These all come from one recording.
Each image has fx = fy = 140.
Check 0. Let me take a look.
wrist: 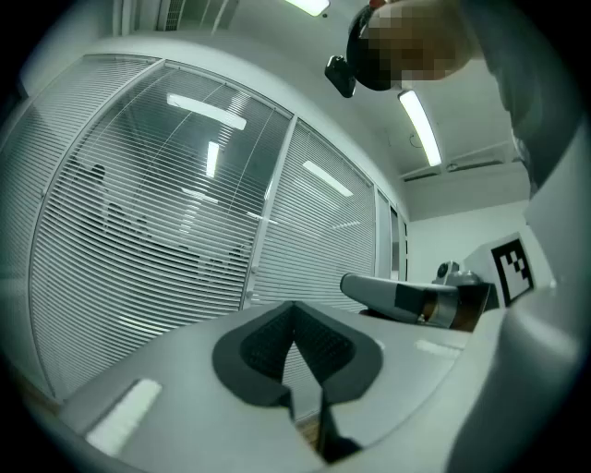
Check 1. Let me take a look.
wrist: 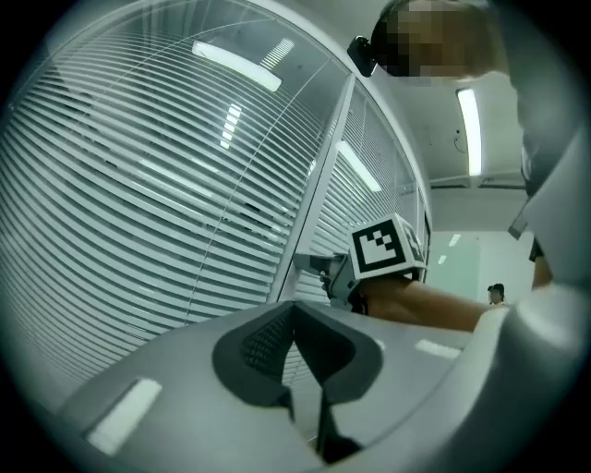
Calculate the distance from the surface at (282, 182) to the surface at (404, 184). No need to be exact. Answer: 41 inches.
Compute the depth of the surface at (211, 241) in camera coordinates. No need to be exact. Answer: 9 inches.
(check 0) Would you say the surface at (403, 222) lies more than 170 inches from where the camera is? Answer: No.
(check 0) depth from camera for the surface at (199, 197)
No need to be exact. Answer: 21 inches.
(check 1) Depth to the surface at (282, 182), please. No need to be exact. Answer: 12 inches.
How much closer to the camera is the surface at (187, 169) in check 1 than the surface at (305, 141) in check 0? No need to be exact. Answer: 30 inches.
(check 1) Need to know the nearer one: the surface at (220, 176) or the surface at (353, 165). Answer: The surface at (220, 176).
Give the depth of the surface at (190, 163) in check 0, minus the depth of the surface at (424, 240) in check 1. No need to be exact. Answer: -32 inches.
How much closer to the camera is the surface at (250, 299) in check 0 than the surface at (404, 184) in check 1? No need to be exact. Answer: 12 inches.
